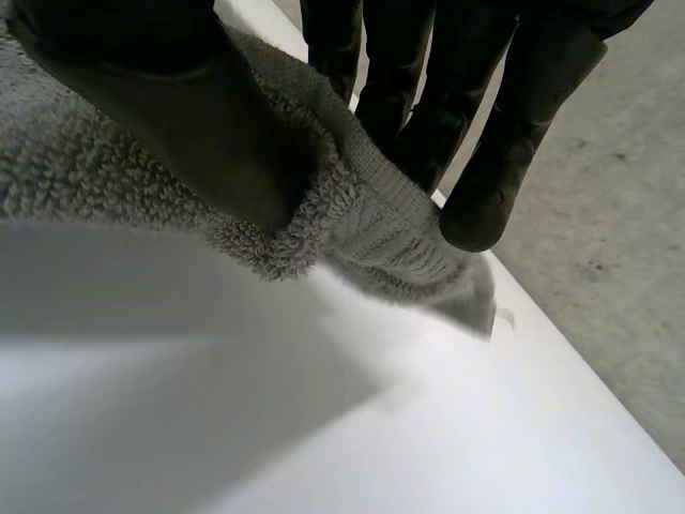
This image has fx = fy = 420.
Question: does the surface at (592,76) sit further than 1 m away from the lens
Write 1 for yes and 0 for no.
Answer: 0

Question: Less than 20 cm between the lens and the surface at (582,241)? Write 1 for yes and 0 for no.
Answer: 0

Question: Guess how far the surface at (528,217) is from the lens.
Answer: Around 49.7 cm.

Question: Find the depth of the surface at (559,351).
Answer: The depth is 43.1 cm.

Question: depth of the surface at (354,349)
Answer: The depth is 22.1 cm.

